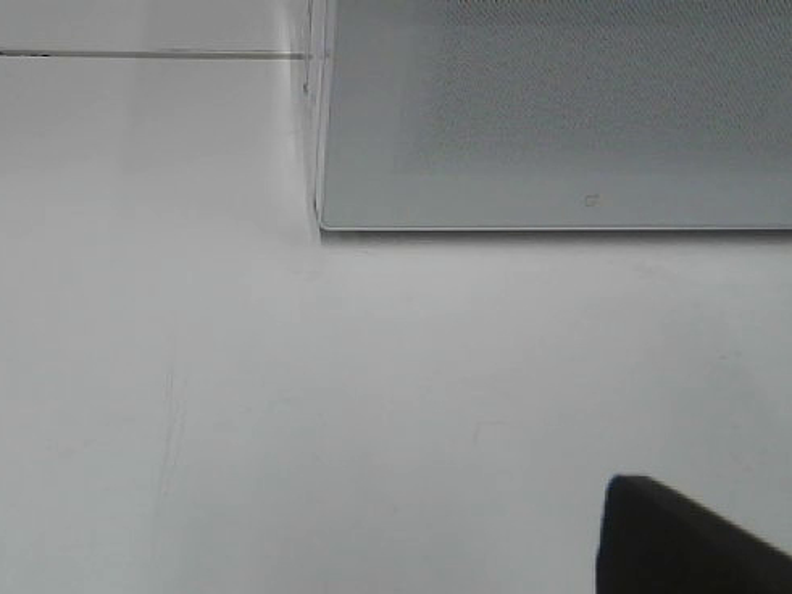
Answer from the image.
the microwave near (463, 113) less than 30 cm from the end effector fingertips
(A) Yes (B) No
B
